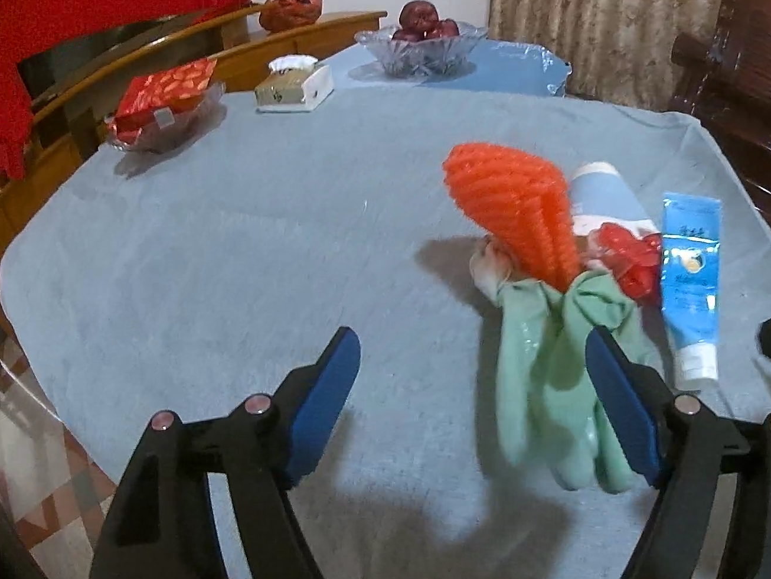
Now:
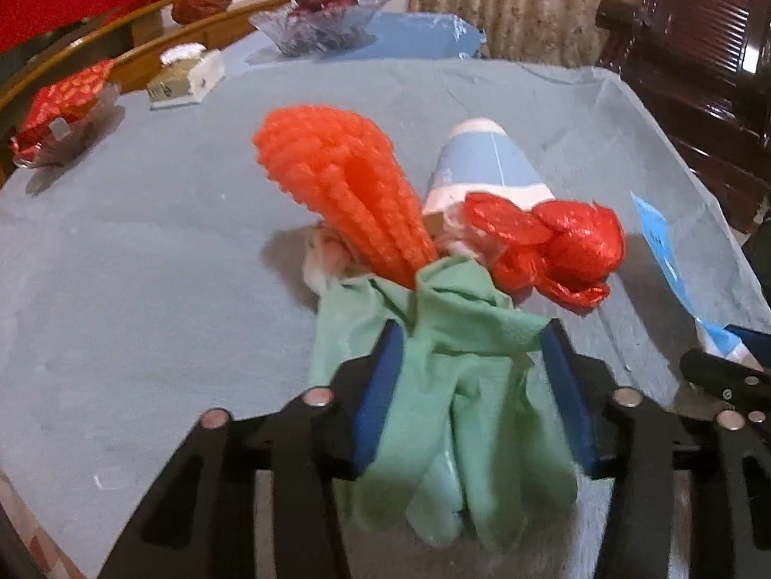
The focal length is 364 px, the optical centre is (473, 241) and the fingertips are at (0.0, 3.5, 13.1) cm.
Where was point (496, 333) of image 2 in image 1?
[626, 330]
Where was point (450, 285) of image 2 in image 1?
[594, 291]
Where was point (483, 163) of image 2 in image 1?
[607, 200]
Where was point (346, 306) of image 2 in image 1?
[521, 302]
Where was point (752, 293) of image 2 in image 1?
out of view
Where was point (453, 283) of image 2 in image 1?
[596, 290]
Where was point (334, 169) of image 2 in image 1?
[536, 200]
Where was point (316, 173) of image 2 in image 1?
[520, 201]
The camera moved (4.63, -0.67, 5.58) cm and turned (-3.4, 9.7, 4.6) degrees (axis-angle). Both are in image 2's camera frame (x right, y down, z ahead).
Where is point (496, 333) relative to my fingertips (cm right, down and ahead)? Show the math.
Same point in image 1: (626, 330)
Lens distortion: too large to triangulate
Depth by eye ≈ 13.4 cm
Right of the camera = (x - centre x) * depth / focal length = (496 - 473) * 13.4 / 364 = 0.8 cm
Down from the camera = (y - centre y) * depth / focal length = (333 - 241) * 13.4 / 364 = 3.4 cm
From the fingertips = (right, down, depth) - fingertips = (0.8, 3.4, 13.4) - (0.0, 3.5, 13.1) = (0.8, -0.1, 0.3) cm
Between the fingers? yes
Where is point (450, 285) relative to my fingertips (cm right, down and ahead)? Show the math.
Same point in image 1: (594, 291)
Lens distortion: too large to triangulate
Depth by eye ≈ 15.3 cm
Right of the camera = (x - centre x) * depth / focal length = (450 - 473) * 15.3 / 364 = -1.0 cm
Down from the camera = (y - centre y) * depth / focal length = (285 - 241) * 15.3 / 364 = 1.8 cm
From the fingertips = (right, down, depth) - fingertips = (-1.0, 1.8, 15.3) - (0.0, 3.5, 13.1) = (-1.0, -1.7, 2.2) cm
Between the fingers? no
